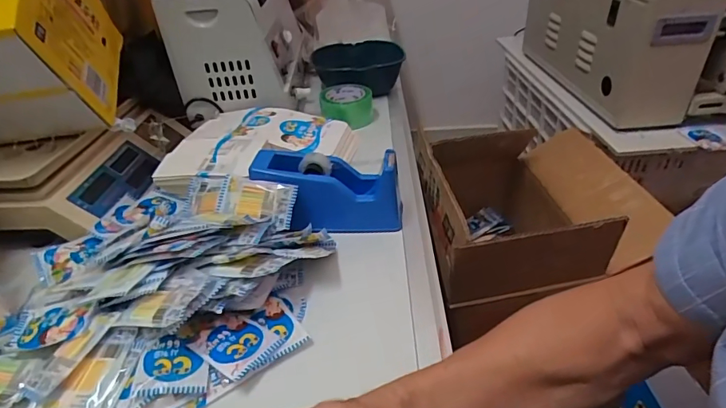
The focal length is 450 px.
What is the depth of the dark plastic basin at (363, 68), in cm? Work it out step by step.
Endpoints: (310, 57), (405, 57)
Real size ~ 21.4 cm
Size in the image = 405 - 310 = 95 px
Depth = focal length * real size / size in the image = 450 * 21.4 / 95 = 101.4 cm
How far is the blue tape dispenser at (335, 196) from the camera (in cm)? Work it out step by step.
Endpoints: (248, 177), (397, 175)
Real size ~ 20.1 cm
Size in the image = sqrt((397 - 248)**2 + (177 - 175)**2) = 149 px
Depth = focal length * real size / size in the image = 450 * 20.1 / 149 = 60.7 cm
